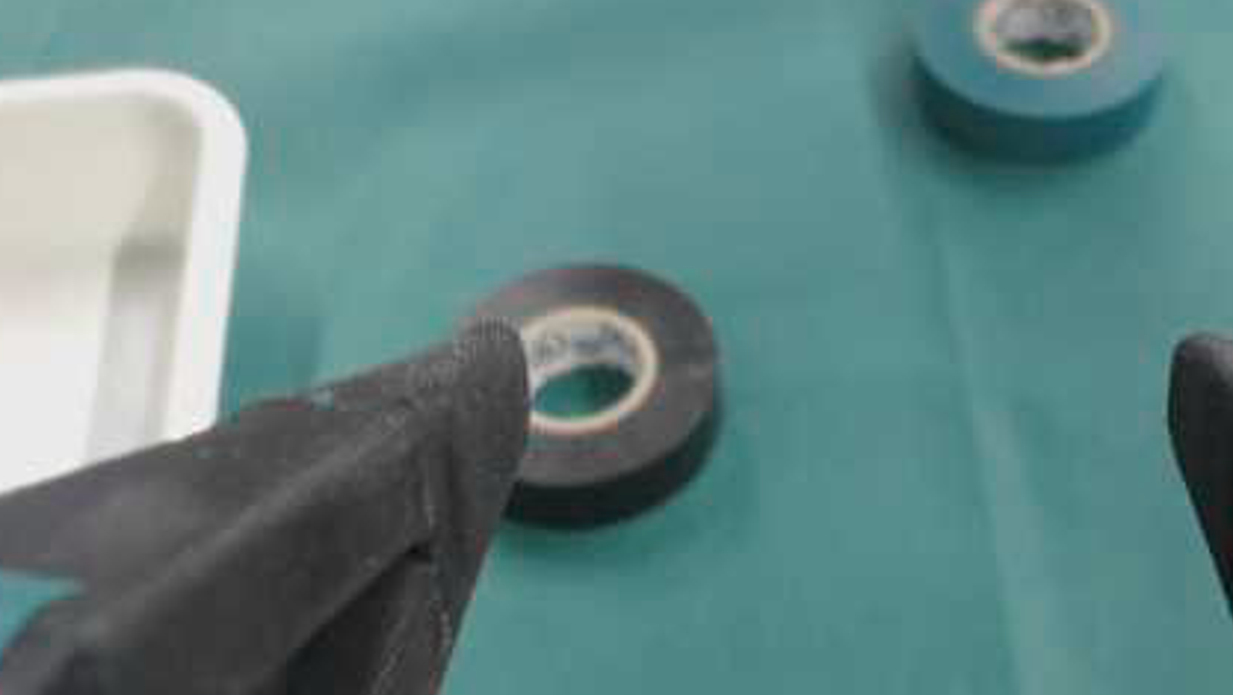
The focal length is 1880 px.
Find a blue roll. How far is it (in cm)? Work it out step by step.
Location: (1042, 48)
Opposite edges: (923, 73), (1163, 40)
Apparent span = sqrt((1163 - 923)^2 + (73 - 40)^2) = 242 px
Real span: about 6.8 cm
Distance from the camera = focal length * real span / apparent span = 1880 * 6.8 / 242 = 52.8 cm
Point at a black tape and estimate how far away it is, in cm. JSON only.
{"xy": [613, 462], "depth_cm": 42.6}
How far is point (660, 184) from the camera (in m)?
0.51
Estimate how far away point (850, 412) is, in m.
0.46
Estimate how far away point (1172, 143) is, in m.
0.52
